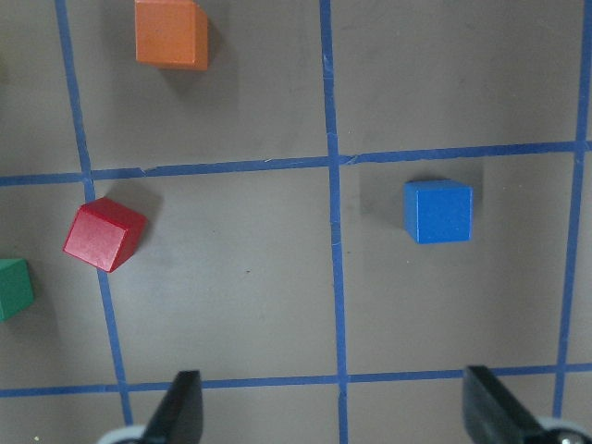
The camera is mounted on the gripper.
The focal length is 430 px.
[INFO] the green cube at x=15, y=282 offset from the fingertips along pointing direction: 26.9 centimeters
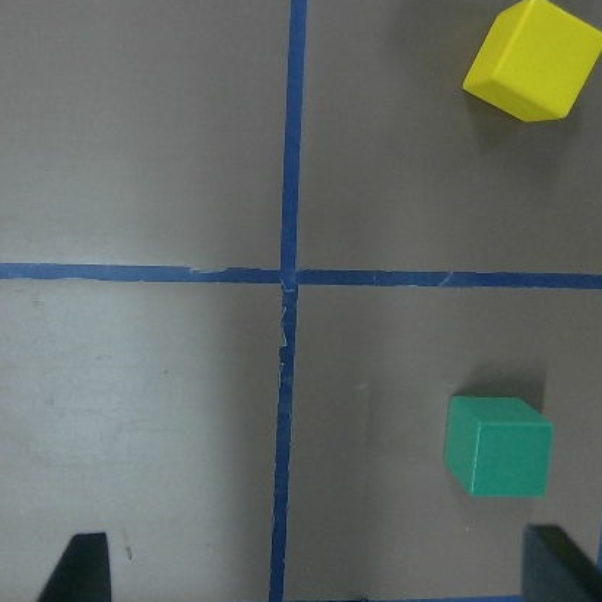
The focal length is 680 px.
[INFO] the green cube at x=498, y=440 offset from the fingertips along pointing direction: 25.1 centimeters
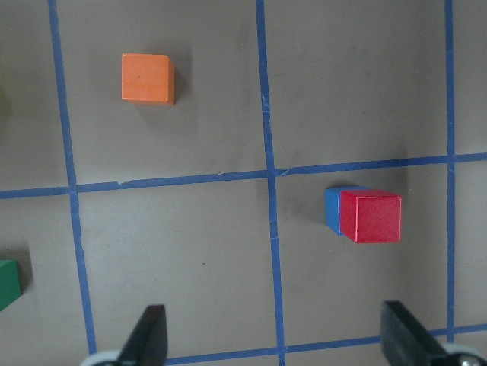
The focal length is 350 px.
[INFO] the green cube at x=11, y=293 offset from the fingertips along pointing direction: 25.3 centimeters
